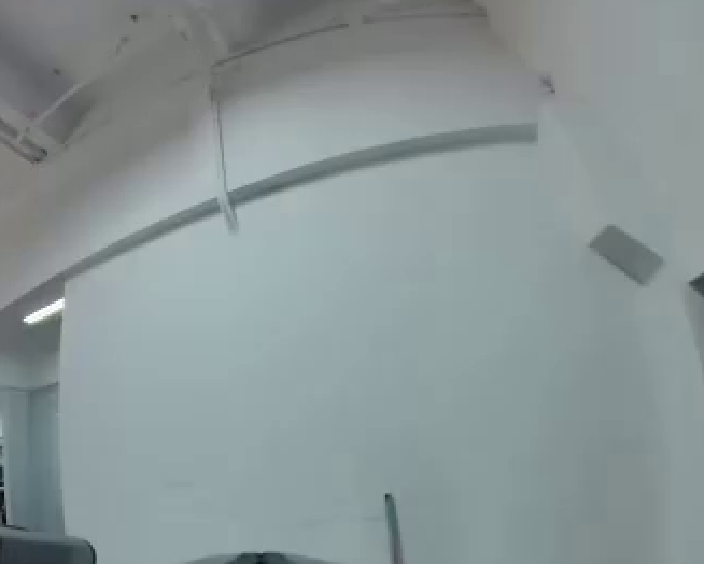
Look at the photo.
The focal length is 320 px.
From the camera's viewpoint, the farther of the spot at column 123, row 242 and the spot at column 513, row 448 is the spot at column 123, row 242.
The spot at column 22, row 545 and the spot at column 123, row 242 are 1516 mm apart.
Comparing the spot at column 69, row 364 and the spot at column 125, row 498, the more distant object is the spot at column 69, row 364.
